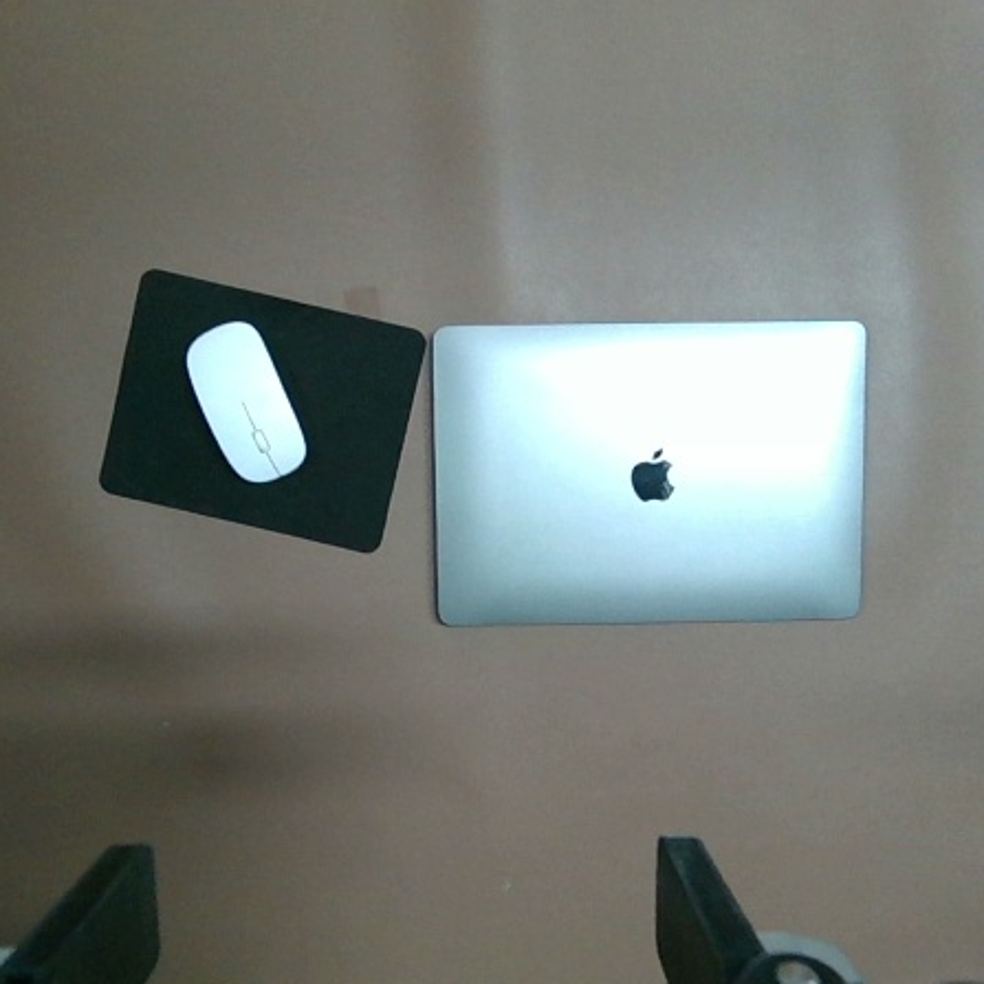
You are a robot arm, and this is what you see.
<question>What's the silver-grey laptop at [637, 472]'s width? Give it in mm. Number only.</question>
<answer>210</answer>
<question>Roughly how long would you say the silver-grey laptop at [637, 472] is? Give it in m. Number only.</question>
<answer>0.301</answer>
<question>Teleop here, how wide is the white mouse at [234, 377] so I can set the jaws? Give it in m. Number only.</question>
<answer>0.056</answer>
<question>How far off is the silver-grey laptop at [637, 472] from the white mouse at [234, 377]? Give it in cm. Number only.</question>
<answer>28.7</answer>
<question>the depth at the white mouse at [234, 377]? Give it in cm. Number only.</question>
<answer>58.5</answer>
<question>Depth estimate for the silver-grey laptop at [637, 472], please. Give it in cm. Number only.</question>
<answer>60.2</answer>
